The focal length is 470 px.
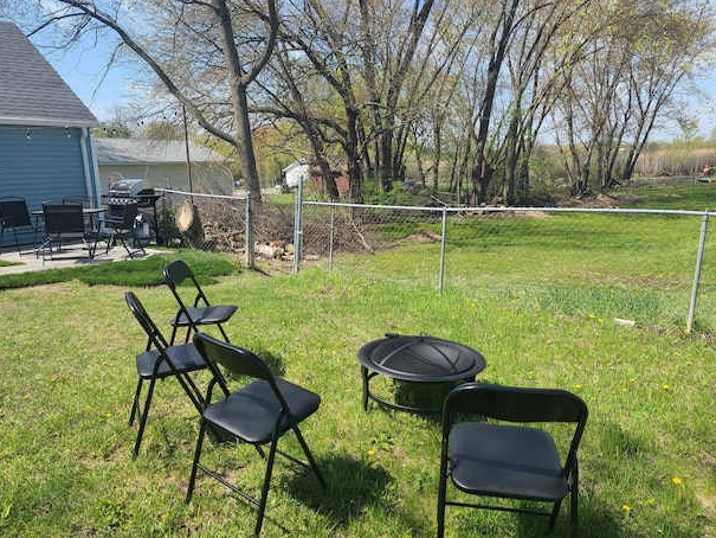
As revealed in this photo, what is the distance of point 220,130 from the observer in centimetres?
1255

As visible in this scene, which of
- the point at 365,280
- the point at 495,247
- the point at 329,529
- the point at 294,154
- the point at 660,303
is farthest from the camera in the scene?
the point at 294,154

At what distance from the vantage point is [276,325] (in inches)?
199

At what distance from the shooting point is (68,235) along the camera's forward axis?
8939mm

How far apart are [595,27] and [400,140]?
7.39 m

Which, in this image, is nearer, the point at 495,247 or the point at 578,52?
the point at 495,247

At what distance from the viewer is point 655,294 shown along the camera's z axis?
616cm

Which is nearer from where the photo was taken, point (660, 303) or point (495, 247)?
point (660, 303)

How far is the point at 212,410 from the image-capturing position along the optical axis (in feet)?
7.70

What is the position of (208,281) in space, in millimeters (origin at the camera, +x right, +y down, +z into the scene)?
(-2381, 199, 7526)

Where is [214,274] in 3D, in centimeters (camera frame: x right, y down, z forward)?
(-246, 9, 811)

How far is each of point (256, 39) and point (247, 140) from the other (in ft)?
10.5

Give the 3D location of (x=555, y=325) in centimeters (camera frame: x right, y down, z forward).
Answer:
(212, 60, 499)

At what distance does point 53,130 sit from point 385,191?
30.2 feet

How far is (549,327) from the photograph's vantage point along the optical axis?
492 centimetres

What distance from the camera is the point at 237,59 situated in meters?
10.9

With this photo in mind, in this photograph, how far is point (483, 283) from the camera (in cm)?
745

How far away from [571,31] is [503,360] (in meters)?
15.0

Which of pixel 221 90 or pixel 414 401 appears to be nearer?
pixel 414 401

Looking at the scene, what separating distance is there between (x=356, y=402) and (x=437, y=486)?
0.99m

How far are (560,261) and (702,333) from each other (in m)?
5.75

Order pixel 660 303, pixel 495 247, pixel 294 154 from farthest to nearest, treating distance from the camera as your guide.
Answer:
pixel 294 154 > pixel 495 247 > pixel 660 303

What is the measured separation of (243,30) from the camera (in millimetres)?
12231
